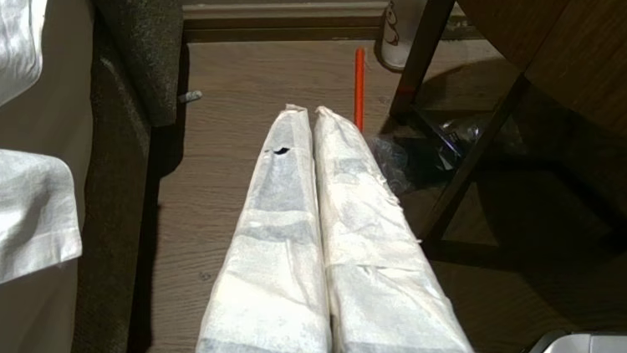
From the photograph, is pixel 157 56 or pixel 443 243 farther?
pixel 443 243

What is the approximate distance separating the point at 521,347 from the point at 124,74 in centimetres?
60.0

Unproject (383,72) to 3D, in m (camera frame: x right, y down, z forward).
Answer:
(0.118, -0.181, 0.951)

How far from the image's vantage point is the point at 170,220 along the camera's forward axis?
79.1cm

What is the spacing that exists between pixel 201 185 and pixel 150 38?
0.291 m

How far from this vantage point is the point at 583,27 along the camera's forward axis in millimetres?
319

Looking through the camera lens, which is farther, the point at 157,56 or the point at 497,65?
the point at 497,65

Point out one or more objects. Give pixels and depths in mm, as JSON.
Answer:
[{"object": "orange stick", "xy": [359, 88], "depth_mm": 925}, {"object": "paper cup", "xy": [404, 3], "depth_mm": 799}]

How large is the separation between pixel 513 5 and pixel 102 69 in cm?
38.1

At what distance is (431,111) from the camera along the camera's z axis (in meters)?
0.902

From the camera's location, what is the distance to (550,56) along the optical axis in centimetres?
35.0

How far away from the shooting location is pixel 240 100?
906 mm

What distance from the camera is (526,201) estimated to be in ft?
2.733

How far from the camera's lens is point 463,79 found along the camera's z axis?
0.944 metres

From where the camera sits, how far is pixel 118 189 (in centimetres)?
56.2

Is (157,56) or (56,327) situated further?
(157,56)

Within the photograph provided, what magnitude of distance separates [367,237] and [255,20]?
0.888 meters

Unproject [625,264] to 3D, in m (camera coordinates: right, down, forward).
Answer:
(0.422, 0.119, 0.785)
